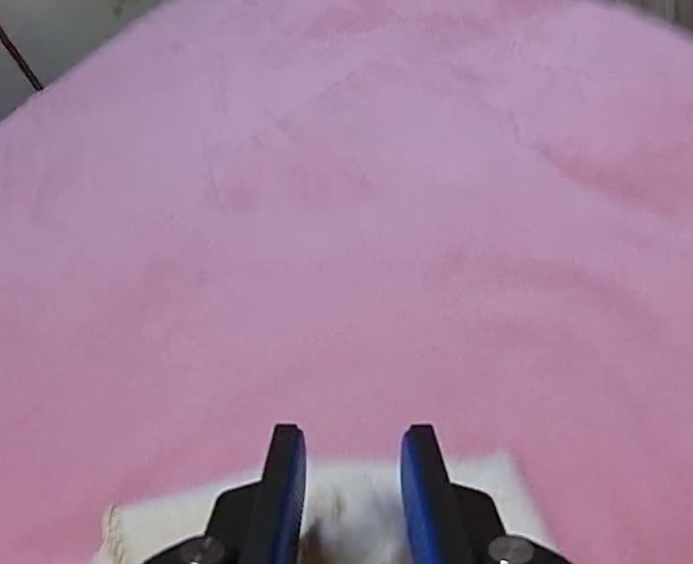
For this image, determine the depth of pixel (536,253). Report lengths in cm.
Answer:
approximately 40 cm
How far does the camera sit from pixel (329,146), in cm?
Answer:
approximately 57 cm
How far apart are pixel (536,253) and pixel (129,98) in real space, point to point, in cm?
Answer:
approximately 72 cm
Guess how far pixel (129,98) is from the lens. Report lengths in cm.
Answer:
approximately 85 cm
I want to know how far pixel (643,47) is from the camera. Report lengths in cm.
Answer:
approximately 51 cm
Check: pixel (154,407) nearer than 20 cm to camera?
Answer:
no
